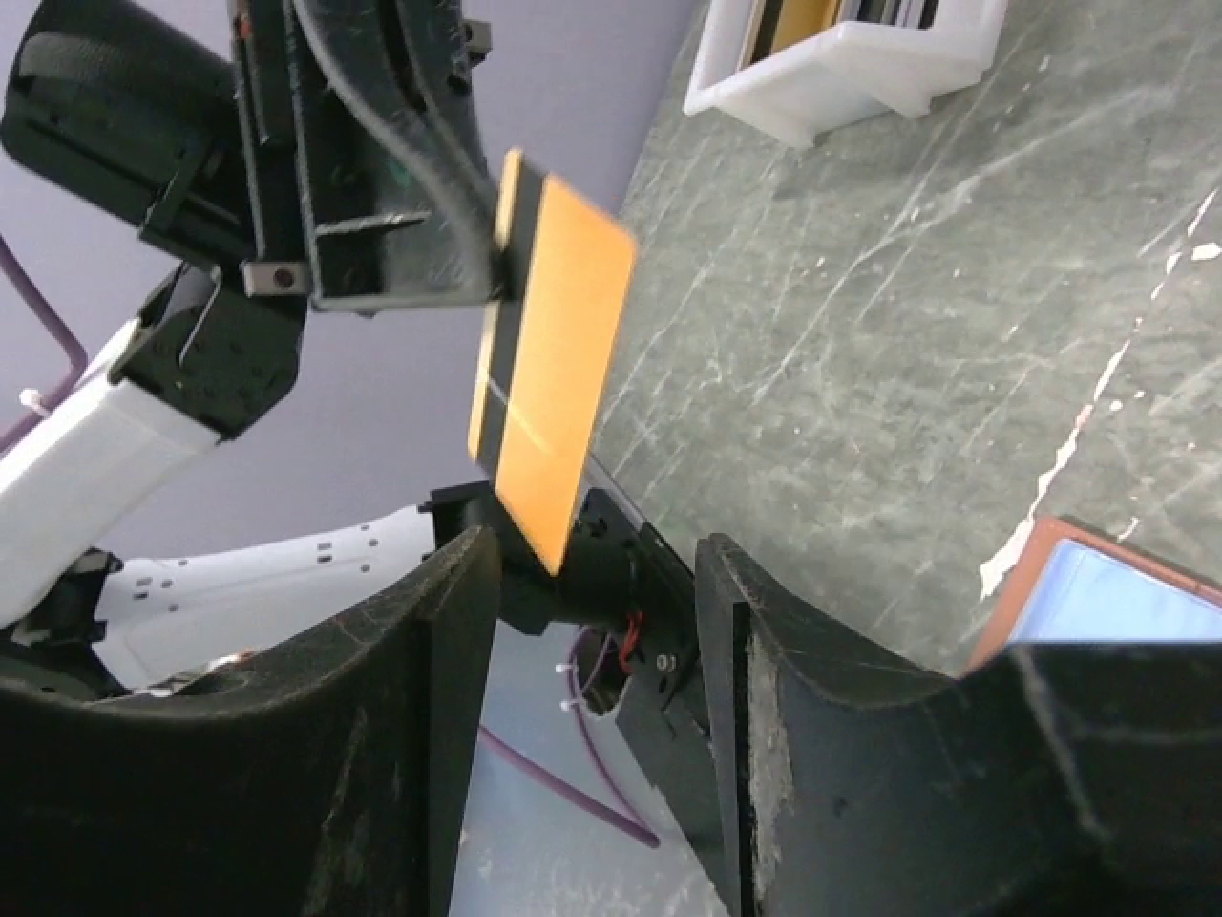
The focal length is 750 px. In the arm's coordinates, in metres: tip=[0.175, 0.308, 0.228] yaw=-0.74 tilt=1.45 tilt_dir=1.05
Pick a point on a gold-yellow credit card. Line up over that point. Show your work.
Gold-yellow credit card: at (569, 256)
Spot straight below the gripper: (1184, 644)
Offset right in the picture ≈ 0.011 m (measured in the arm's xy plane; from this camera angle, the point appears left of the landing spot)
Offset up in the picture ≈ 0.056 m
Picture right, in the arm's axes = (cos(yaw), sin(yaw)) = (cos(-0.74), sin(-0.74)) = (0.738, -0.674)
Picture up, in the arm's axes = (-sin(yaw), cos(yaw)) = (0.674, 0.738)
Move = offset right × picture right + offset up × picture up = 0.011 × (0.738, -0.674) + 0.056 × (0.674, 0.738) = (0.046, 0.034) m
New position = tip + move = (0.175, 0.308) + (0.046, 0.034) = (0.221, 0.342) m
Length of the move = √(0.046² + 0.034²) = 0.057 m
Already lined up (within 0.02 m)? 0.057 ≥ 0.02, so no
